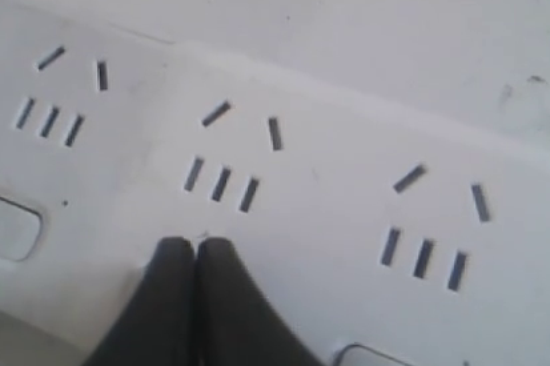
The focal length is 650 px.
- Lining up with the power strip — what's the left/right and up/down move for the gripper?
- 0.037 m to the left, 0.021 m up.
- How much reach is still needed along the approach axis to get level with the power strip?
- 0.032 m.
